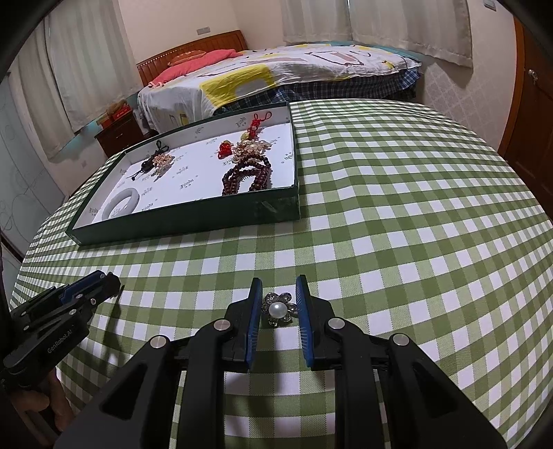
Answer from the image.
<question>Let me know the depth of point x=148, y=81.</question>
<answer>153.0 cm</answer>
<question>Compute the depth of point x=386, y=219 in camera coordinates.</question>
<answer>15.7 cm</answer>
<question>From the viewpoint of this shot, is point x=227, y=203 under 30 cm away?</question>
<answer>yes</answer>
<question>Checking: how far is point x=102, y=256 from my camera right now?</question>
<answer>19.0 cm</answer>
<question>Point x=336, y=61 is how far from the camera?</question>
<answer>65.3 cm</answer>
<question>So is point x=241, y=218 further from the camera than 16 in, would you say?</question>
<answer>no</answer>
